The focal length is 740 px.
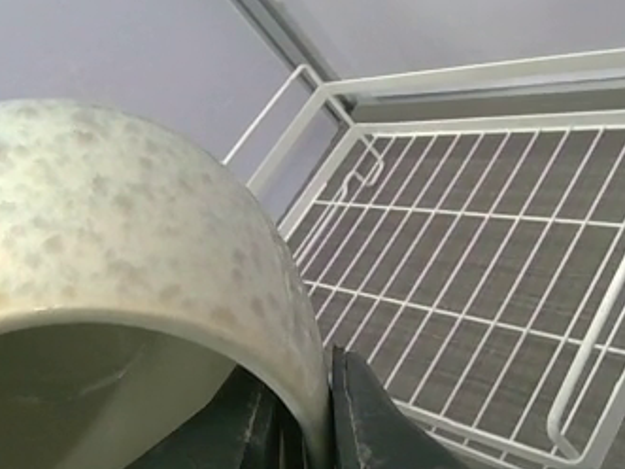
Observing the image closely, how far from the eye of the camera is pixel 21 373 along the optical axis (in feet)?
0.50

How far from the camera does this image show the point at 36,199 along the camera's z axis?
10.8cm

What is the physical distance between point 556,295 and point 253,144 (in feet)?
1.45

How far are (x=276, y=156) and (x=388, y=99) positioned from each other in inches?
6.00

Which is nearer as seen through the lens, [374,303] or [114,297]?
[114,297]

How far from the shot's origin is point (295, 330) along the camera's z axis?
0.12m

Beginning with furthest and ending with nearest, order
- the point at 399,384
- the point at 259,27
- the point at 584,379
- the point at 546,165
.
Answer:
the point at 259,27, the point at 546,165, the point at 399,384, the point at 584,379

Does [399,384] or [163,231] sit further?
[399,384]

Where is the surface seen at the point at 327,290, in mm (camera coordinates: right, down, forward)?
(14, 51, 672)

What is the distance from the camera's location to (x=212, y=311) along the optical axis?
0.11 metres

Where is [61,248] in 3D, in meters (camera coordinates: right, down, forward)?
(-0.035, 0.002, 0.102)

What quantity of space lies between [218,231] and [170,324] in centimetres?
2.2

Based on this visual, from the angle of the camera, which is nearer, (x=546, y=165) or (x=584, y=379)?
(x=584, y=379)

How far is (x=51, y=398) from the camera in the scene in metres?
0.16

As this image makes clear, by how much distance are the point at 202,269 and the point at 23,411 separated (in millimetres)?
70

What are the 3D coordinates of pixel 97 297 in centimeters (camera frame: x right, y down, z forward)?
(-2.8, 0.8, 9.8)

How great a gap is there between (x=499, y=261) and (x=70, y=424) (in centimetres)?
45.4

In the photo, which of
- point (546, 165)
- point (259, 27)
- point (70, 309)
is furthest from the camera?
point (259, 27)

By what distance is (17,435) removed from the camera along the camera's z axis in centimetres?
15.3

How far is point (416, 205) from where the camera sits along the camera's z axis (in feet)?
2.19

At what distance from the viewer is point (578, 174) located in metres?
0.57

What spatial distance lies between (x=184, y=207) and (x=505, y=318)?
1.456ft

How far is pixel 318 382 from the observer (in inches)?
4.68
